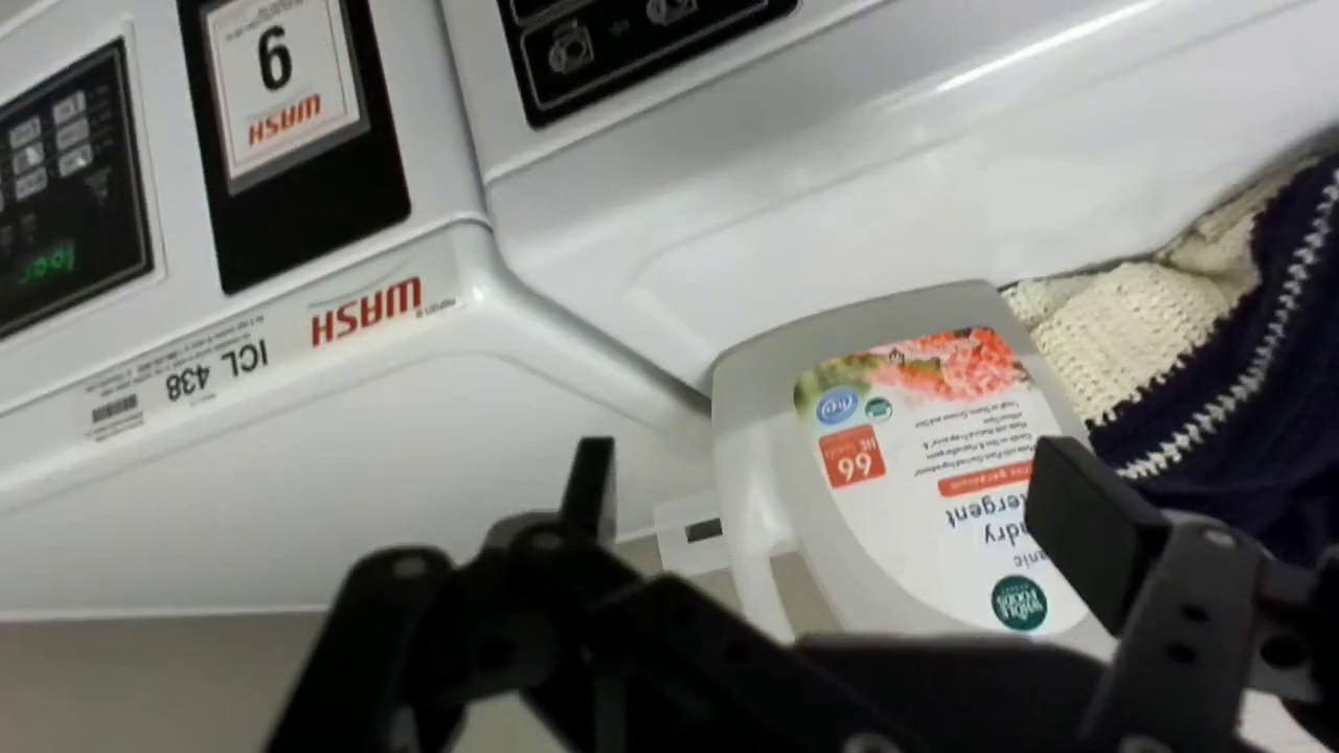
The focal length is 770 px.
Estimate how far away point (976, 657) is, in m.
0.094
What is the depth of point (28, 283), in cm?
40.2
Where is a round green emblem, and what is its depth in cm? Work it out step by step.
Location: (1018, 605)
Endpoints: (992, 599), (1048, 607)
Size in pixels = sqrt((1048 - 992)^2 + (607 - 599)^2) = 57 px
Real size ≈ 2.3 cm
Depth = focal length * real size / size in pixels = 770 * 2.3 / 57 = 31.1 cm
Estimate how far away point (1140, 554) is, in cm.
12.5
